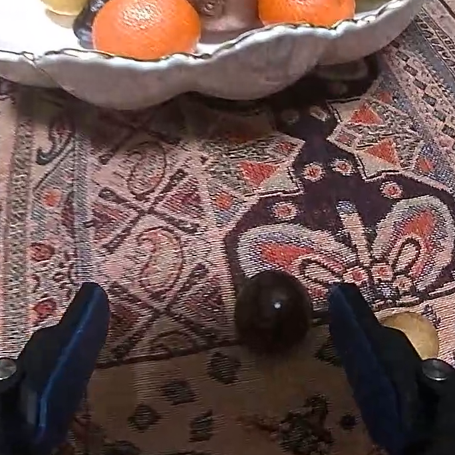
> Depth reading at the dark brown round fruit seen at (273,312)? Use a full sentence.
The dark brown round fruit seen at (273,312) is at a depth of 120 millimeters.
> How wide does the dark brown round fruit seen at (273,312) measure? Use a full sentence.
The width of the dark brown round fruit seen at (273,312) is 25 millimeters.
